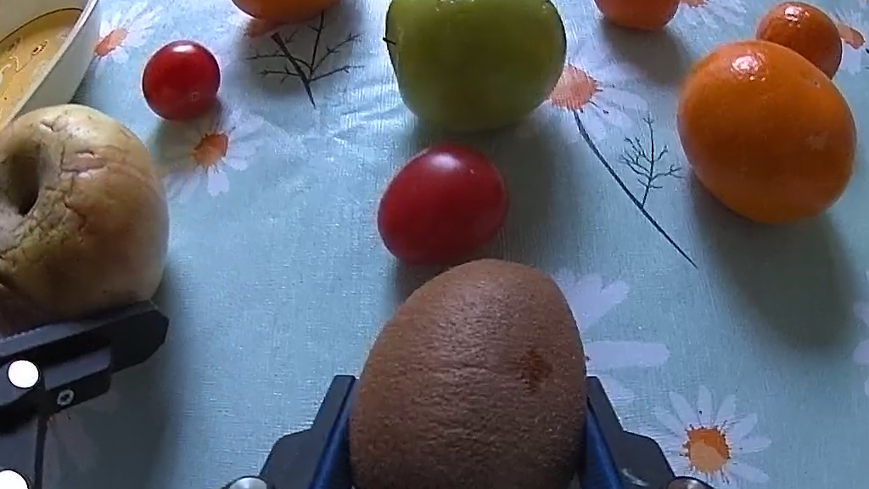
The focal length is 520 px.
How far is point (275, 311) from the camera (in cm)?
14.2
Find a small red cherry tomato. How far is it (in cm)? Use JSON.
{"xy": [444, 203], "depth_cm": 13.0}
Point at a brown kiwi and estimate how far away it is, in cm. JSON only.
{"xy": [468, 406], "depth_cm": 9.2}
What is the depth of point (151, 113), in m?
0.182
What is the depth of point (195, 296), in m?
0.144
